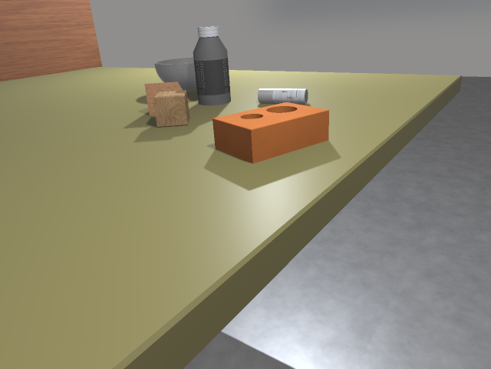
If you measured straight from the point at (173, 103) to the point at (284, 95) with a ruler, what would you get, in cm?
16.6 cm.
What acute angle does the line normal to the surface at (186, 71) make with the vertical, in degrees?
80 deg.
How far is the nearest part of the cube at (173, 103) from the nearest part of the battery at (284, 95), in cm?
11.3 cm.
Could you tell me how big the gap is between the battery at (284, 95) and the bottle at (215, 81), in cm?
4.9 cm.
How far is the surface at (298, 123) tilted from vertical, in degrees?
0 deg.
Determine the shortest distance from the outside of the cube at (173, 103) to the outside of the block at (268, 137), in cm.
10.5 cm.
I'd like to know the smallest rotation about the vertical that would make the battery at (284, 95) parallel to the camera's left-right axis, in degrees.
23 deg.
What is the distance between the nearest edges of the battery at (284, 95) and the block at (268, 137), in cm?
12.5 cm.
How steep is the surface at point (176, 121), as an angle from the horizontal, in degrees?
89 deg.
